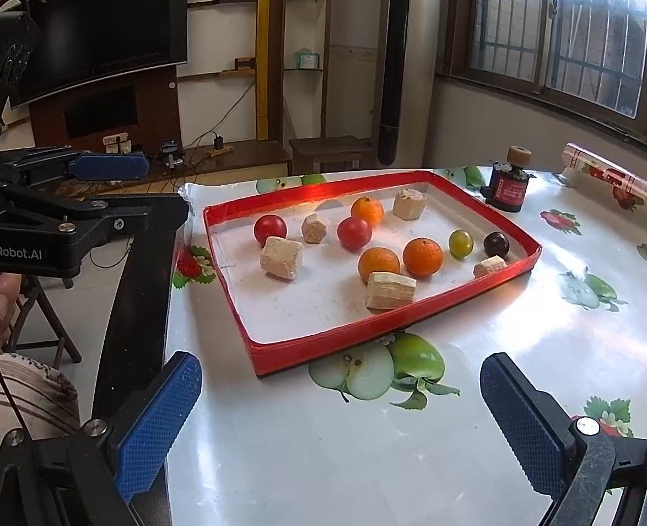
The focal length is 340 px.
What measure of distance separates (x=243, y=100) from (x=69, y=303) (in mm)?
1540

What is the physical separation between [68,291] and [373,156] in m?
1.948

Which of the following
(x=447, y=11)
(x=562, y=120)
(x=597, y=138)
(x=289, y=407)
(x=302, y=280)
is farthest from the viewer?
(x=447, y=11)

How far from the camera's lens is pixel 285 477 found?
0.507 feet

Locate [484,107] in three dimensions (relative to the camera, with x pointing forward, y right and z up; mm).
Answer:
(1612, 897, 877)

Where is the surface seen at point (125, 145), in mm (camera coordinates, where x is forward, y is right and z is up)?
(1779, -1254, 728)

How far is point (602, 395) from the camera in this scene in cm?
17.9

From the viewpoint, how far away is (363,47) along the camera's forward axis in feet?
6.289

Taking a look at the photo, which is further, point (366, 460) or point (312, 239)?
point (312, 239)

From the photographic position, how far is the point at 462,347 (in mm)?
232

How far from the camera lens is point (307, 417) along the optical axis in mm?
187

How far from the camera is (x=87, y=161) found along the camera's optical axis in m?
0.177

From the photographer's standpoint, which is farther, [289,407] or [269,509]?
[289,407]

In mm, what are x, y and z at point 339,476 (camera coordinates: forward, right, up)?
(156, 7, -115)

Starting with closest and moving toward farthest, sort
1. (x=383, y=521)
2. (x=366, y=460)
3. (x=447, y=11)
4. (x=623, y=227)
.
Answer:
(x=383, y=521) < (x=366, y=460) < (x=623, y=227) < (x=447, y=11)

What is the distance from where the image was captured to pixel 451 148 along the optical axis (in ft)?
6.476

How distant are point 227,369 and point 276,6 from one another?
82.07 inches

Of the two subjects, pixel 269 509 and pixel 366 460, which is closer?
pixel 269 509

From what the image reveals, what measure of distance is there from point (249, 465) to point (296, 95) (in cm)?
214.5

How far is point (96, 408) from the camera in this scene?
170 millimetres

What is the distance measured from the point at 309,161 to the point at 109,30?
145.9cm

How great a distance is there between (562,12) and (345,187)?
5.913 ft

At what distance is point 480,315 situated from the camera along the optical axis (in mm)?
260
